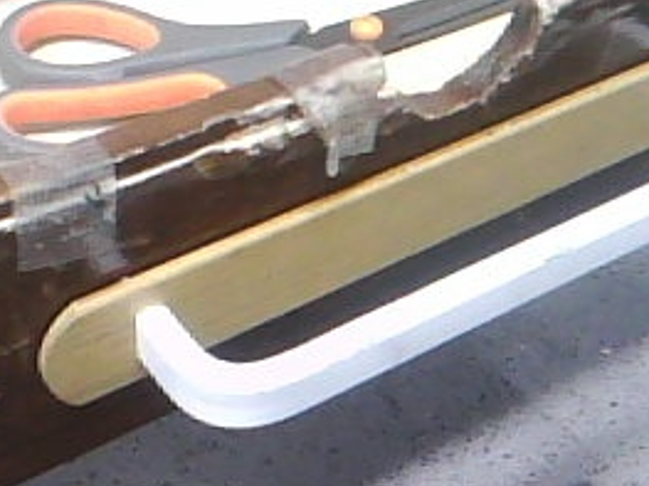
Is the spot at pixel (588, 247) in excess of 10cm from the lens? Yes
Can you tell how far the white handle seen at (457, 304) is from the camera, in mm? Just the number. 244
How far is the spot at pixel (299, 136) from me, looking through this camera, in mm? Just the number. 234
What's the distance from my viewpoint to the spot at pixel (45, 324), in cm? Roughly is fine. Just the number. 23
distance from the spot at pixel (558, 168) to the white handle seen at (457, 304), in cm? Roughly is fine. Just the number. 6
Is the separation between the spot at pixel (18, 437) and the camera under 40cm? Yes
